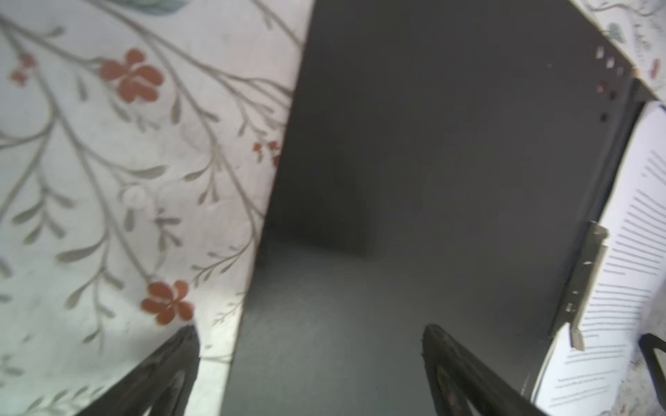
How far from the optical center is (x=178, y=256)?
87mm

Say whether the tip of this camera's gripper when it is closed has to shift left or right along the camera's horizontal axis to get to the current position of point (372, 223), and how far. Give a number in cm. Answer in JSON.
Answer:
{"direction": "right", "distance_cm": 3.0}

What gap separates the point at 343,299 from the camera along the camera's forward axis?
0.386ft

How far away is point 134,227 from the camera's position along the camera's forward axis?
0.081m

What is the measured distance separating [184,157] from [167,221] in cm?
2.2

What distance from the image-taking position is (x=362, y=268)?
0.118m

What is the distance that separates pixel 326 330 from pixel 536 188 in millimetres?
166

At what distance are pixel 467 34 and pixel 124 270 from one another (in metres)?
0.177

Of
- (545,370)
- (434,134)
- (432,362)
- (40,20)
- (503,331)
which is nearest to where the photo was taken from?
(40,20)

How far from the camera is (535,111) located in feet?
0.467

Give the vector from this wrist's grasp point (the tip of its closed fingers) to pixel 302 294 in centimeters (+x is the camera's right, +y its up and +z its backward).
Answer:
(-0.5, 1.2, -1.5)

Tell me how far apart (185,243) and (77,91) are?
0.177 feet

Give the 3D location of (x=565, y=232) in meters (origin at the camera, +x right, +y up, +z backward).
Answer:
(0.197, -0.019, -0.181)

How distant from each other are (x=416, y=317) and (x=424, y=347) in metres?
0.048

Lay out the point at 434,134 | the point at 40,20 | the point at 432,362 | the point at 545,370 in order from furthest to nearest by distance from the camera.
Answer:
the point at 545,370 > the point at 434,134 > the point at 432,362 > the point at 40,20

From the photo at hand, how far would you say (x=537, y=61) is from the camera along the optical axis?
0.135 metres

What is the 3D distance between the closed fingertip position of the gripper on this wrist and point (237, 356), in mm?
36

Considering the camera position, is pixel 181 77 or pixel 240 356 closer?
pixel 181 77

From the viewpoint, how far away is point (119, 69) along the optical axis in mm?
72

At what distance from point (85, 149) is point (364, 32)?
10.8cm

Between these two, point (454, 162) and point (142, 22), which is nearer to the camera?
point (142, 22)

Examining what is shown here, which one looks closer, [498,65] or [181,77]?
[181,77]

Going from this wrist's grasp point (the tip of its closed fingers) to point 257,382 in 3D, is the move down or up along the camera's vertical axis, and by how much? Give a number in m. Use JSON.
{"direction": "down", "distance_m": 0.027}

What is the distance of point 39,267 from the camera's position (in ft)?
0.242

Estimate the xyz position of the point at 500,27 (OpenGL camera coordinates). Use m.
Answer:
(0.097, 0.086, -0.121)

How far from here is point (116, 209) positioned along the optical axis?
0.256 ft

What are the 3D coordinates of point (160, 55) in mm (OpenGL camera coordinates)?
(-49, 45, -75)
